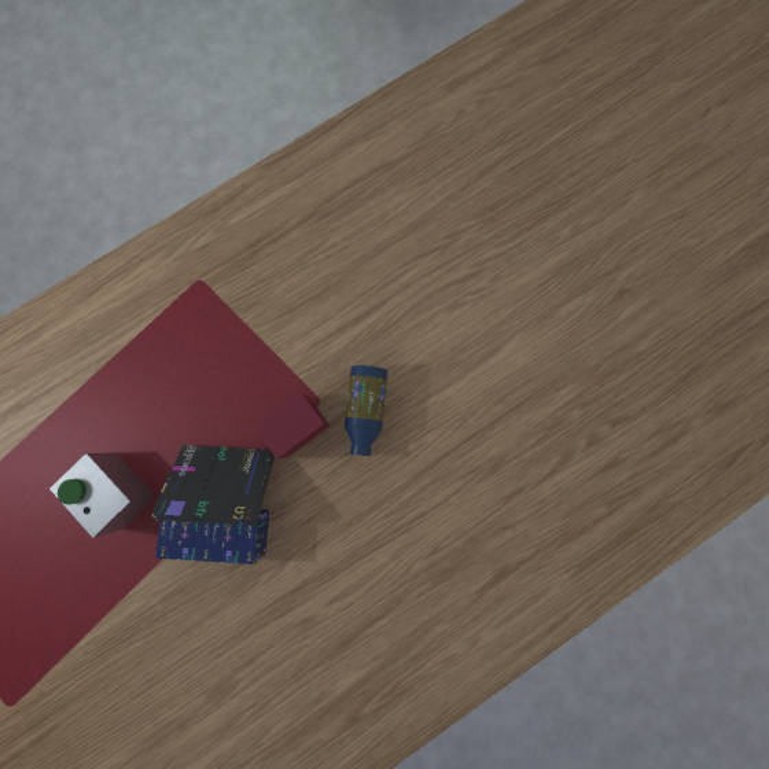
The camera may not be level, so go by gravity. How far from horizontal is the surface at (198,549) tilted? 0°
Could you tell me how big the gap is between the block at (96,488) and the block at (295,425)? 189 mm
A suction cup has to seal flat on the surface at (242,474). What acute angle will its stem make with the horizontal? 55°
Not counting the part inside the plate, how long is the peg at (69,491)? 9 mm
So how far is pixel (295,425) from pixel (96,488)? 278 mm
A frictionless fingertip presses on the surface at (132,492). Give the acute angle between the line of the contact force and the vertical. 89°
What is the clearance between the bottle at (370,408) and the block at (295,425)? 24 mm
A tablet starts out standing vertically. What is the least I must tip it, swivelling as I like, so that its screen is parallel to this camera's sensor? 82°
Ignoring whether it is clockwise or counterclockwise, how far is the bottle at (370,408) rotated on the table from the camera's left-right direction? 84°
